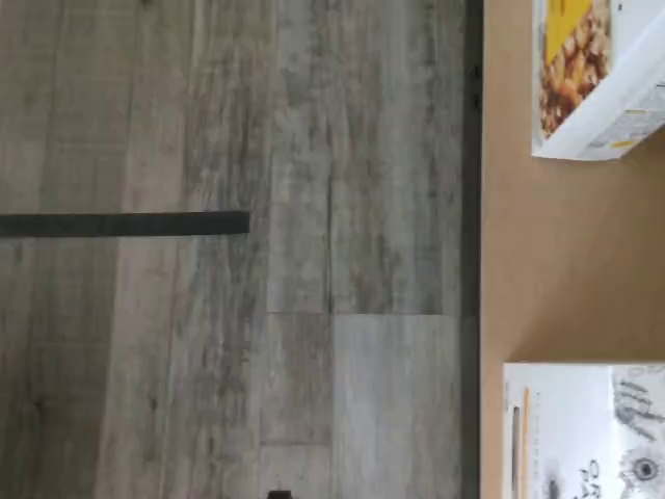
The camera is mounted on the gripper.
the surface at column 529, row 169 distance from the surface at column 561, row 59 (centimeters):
8
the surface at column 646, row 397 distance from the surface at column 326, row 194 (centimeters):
32
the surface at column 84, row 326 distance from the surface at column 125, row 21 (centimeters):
26
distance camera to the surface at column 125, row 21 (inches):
21
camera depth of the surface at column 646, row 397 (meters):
0.22
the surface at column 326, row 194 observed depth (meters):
0.50
